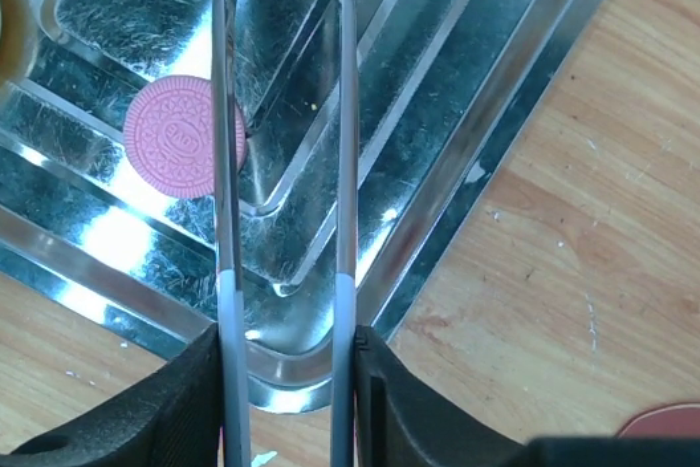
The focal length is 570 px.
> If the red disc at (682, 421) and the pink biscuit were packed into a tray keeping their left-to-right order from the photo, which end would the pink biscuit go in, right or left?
Left
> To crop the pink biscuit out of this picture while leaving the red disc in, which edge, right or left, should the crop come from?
Left
